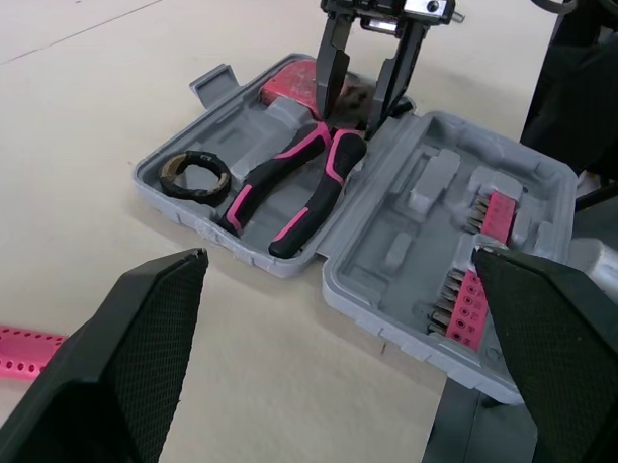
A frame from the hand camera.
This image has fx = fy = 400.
(1) closer to camera: pixel <515, 127> or the tape roll at <171, 178>?
Solution: the tape roll at <171, 178>
(2) At what distance from the camera does pixel <211, 412> appear?
Solution: roughly 0.177 m
(3) So is pixel <438, 283> further from the camera than 0.4 m, would you say? Yes or no?
Solution: no
(4) From this vantage point, how far off is pixel <271, 395>?
Solution: roughly 0.185 m
(5) Which lies at a shorter distance from the camera: pixel <345, 374> or pixel <384, 1>?
Solution: pixel <345, 374>
